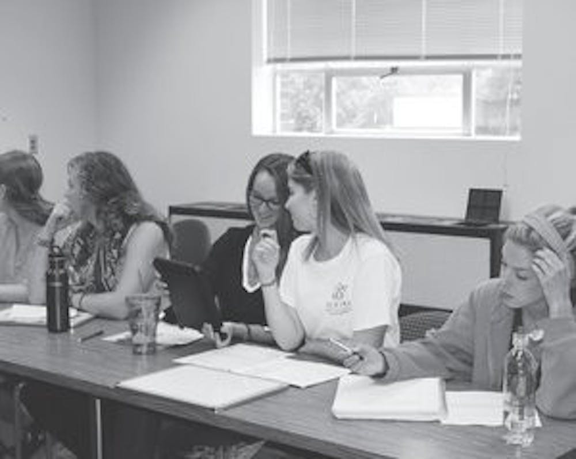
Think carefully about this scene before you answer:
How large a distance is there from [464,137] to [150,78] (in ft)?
6.55

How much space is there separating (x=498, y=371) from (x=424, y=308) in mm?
2191

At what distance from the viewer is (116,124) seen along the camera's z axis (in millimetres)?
5988

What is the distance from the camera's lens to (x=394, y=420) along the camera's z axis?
82.3 inches

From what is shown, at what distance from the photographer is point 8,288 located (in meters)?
3.59

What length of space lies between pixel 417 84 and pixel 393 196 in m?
0.56

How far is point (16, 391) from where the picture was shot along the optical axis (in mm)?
2799

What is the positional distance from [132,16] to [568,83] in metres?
2.67

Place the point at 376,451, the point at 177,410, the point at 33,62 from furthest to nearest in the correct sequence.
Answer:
the point at 33,62, the point at 177,410, the point at 376,451

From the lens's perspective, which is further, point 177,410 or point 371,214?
point 371,214

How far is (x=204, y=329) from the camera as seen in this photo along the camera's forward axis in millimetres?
2805

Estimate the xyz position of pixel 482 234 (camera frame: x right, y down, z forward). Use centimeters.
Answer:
(83, 2, 429)

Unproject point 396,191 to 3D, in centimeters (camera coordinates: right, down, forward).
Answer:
(52, -18, 483)

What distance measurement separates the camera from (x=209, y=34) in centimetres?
542

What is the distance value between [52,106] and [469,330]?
12.7 feet

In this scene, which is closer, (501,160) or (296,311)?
(296,311)

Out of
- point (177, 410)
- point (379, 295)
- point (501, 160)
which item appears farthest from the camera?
point (501, 160)

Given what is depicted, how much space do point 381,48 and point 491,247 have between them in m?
1.20

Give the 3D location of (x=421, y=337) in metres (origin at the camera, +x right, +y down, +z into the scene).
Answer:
(0.38, 0.31, 2.85)

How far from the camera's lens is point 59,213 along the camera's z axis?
356cm

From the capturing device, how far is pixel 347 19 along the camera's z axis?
4.95 m

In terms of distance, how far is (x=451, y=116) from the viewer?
4.79m

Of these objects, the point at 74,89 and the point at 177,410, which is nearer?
the point at 177,410
